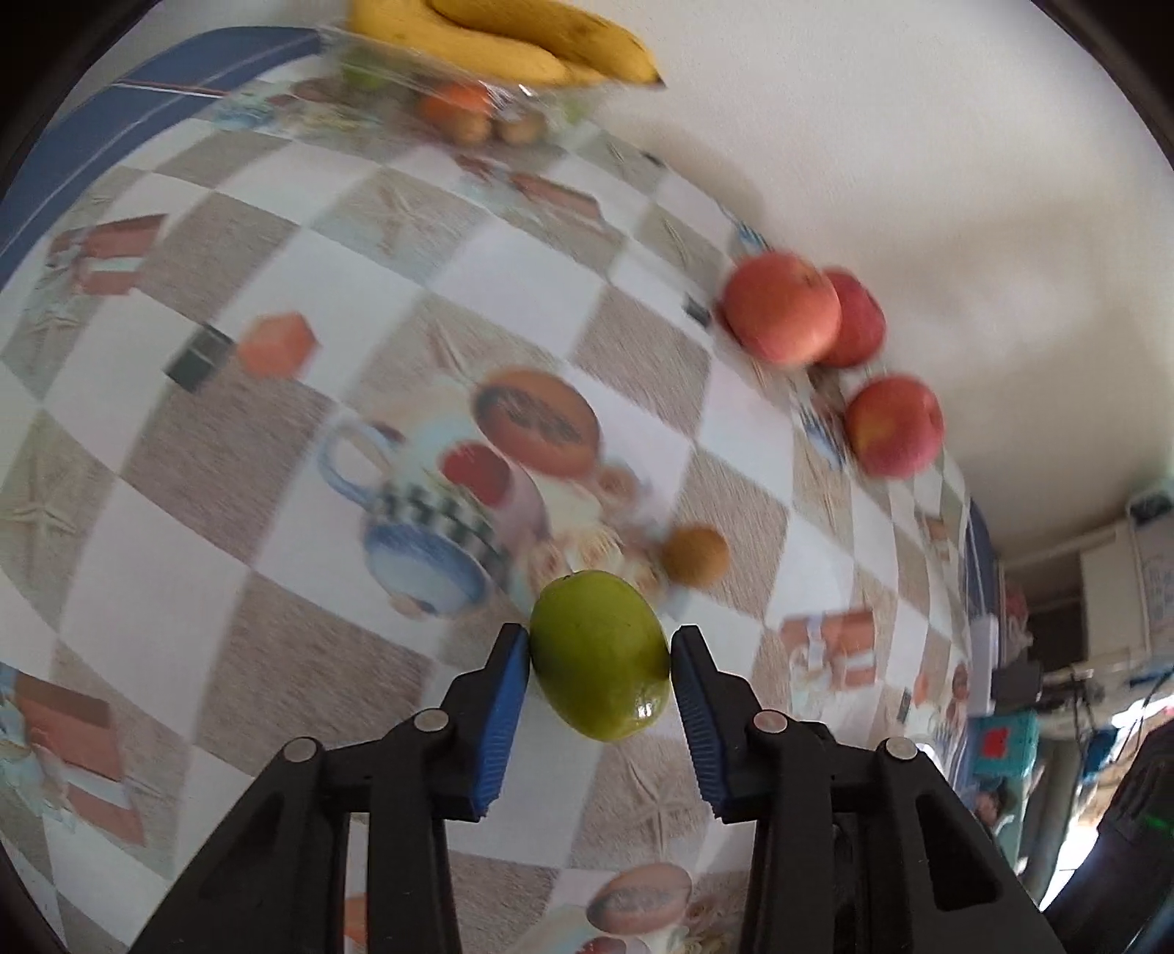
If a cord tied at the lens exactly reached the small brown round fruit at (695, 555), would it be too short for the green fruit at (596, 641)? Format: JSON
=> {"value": "no"}
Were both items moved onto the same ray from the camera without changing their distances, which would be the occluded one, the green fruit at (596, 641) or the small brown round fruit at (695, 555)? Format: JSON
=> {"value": "the small brown round fruit"}
